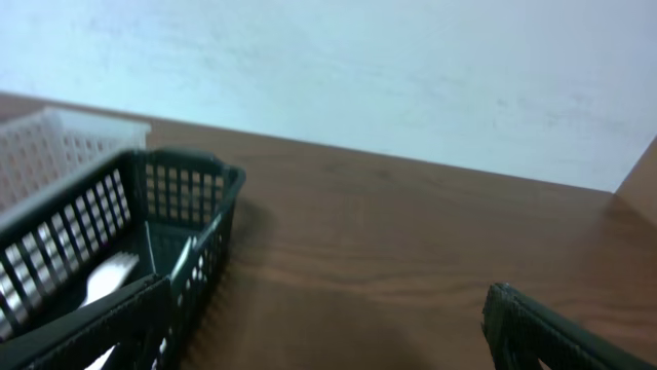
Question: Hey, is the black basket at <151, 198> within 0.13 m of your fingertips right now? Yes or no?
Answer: No

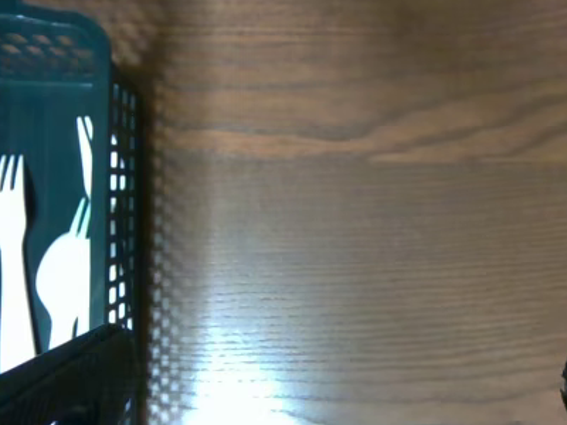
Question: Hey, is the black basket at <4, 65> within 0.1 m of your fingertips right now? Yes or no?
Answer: No

